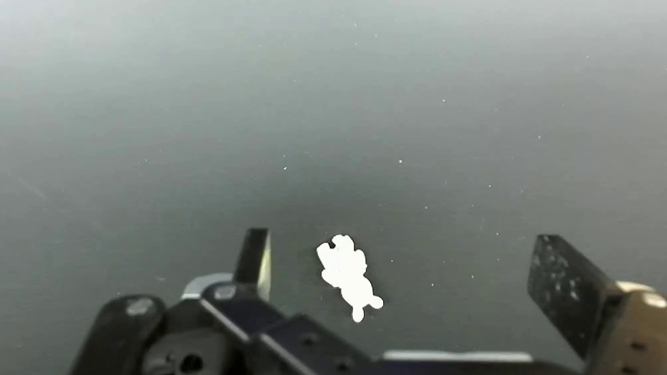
The distance between the camera and the surface at 64,235 comes out to fifty-two centimetres.
In this image, the depth of the surface at 555,135 is roughly fifty-two centimetres.
The range from the camera to the surface at 33,310 is fifty-five centimetres.
The camera is separated from the surface at 319,34 by forty-eight centimetres.
Relative to the camera, the surface at 34,241 sits at a depth of fifty-two centimetres.
The estimated distance from the surface at 34,241 to the surface at 241,64 is thirty centimetres.
